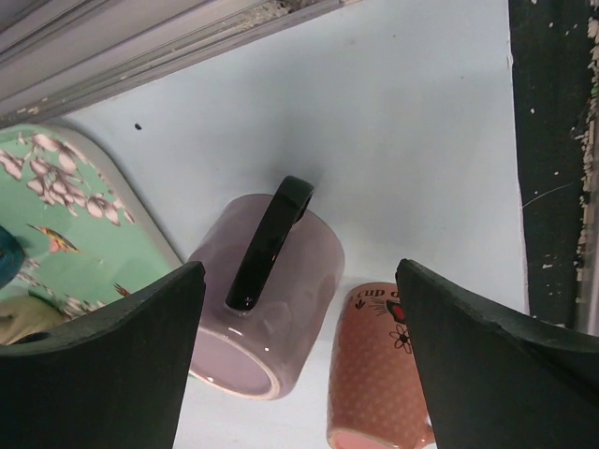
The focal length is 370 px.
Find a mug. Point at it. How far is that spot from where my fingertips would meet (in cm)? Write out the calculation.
Where the fingertips would meet: pixel (300, 268), depth ≈ 14.9 cm
Mug: pixel (273, 259), depth ≈ 16.3 cm
Ahead = object depth − fingertip depth = 16.3 − 14.9 = 1.4 cm
Right of the fingertips ≈ -1.2 cm
Down from the fingertips ≈ -0.2 cm
Total distance = √(ahead² + right² + down²) = √(1.4² + (-1.2)² + (-0.2)²) = 1.9 cm
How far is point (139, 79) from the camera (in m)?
0.193
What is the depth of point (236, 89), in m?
0.176
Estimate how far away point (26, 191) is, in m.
0.304
